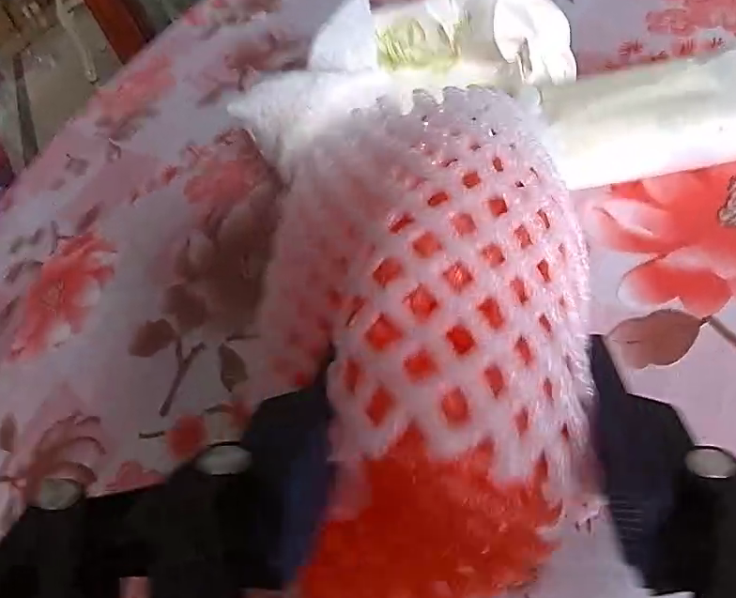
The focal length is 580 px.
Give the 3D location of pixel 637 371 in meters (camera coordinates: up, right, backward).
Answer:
(-0.020, 0.065, -0.132)

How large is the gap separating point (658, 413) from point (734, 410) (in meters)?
0.044

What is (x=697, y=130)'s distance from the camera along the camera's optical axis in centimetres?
14.0

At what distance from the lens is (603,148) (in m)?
0.152

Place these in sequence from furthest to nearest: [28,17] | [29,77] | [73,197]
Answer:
1. [28,17]
2. [29,77]
3. [73,197]

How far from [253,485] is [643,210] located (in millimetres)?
133

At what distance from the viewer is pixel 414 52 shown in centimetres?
19.5

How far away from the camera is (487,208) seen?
0.360 ft

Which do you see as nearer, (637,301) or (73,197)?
(637,301)

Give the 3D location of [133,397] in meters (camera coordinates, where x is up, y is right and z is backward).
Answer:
(-0.037, -0.085, -0.195)

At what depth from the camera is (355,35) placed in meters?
0.193

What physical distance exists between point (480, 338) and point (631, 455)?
32mm

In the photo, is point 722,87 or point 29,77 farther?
point 29,77

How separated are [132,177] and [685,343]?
0.271 meters

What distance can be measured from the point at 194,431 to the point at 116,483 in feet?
0.120

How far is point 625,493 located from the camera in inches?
3.12

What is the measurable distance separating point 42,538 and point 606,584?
0.107 metres

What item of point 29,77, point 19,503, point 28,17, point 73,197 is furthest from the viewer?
point 28,17

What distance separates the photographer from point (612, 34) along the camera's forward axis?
209mm

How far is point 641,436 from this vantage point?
0.281ft

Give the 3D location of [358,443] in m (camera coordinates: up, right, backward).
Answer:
(-0.025, -0.002, -0.097)

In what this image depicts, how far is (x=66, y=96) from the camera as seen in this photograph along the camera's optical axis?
242.1 centimetres

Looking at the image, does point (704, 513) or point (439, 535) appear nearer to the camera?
point (704, 513)
